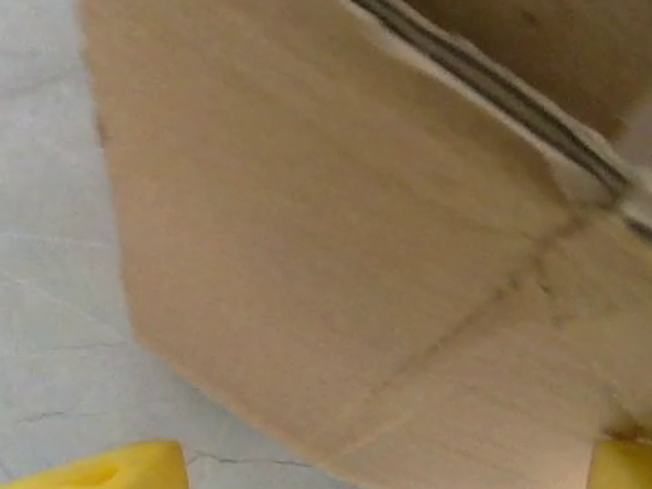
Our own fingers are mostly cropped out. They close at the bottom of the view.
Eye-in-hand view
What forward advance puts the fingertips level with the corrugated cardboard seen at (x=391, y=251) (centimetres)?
approximately 0.6 cm

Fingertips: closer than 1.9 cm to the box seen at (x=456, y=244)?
no

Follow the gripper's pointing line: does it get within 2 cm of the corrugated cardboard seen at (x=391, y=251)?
no

